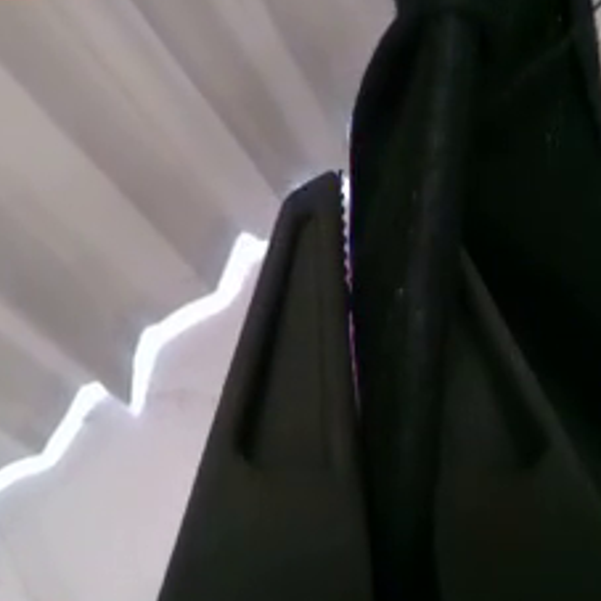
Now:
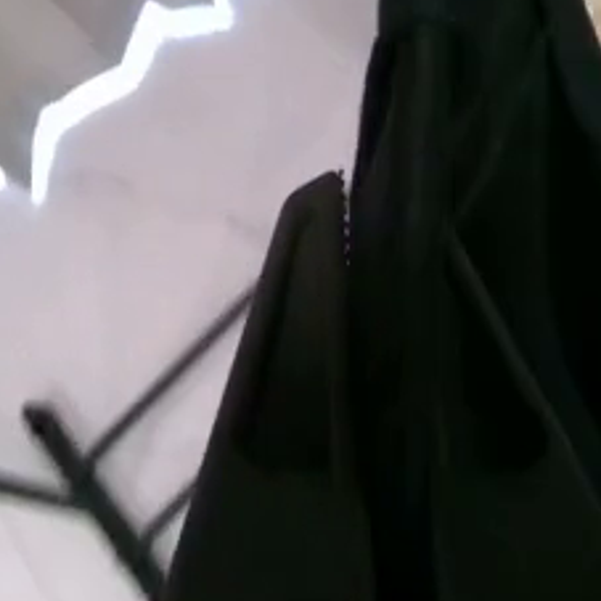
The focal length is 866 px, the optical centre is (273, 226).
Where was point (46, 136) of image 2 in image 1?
[146, 351]
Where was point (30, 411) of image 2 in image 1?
out of view
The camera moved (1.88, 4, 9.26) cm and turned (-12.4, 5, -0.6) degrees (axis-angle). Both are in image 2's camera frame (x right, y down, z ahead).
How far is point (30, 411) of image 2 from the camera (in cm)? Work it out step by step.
In image 1: out of view, so can't triangulate
Depth by eye ≈ 120.1 cm
